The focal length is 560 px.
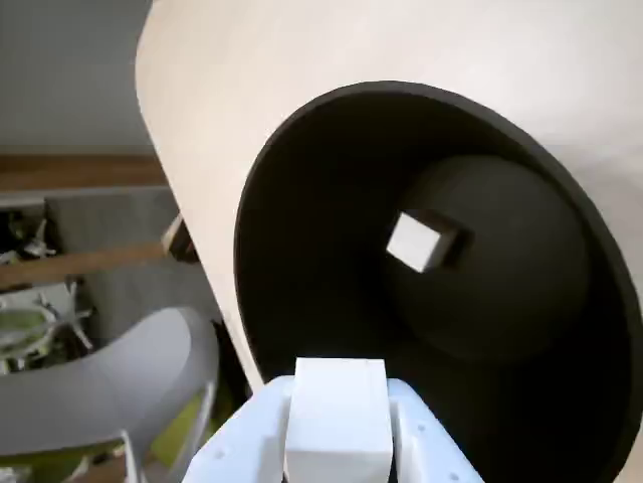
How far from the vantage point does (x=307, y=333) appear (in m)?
0.235

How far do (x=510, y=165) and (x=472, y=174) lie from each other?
0.018m

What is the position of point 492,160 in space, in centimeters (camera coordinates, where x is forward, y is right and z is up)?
(21.2, 5.2, 3.1)

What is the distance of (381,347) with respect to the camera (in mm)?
245

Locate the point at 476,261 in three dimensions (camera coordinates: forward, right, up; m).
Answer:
(0.225, 0.048, -0.009)

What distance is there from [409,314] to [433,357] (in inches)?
0.95

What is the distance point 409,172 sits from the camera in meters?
0.226

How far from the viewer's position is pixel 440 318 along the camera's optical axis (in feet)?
0.798

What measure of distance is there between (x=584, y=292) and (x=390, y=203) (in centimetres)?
9.1

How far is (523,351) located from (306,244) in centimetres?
10.2

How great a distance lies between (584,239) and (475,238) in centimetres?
4.9

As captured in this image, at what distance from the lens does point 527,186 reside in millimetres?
204

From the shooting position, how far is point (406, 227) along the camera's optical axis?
0.762 feet

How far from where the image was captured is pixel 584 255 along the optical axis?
0.193 meters

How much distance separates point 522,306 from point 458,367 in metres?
0.042

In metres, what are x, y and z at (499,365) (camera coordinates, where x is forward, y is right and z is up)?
(0.225, 0.059, -0.054)

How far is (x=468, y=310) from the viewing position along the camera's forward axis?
0.762 feet

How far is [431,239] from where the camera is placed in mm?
223
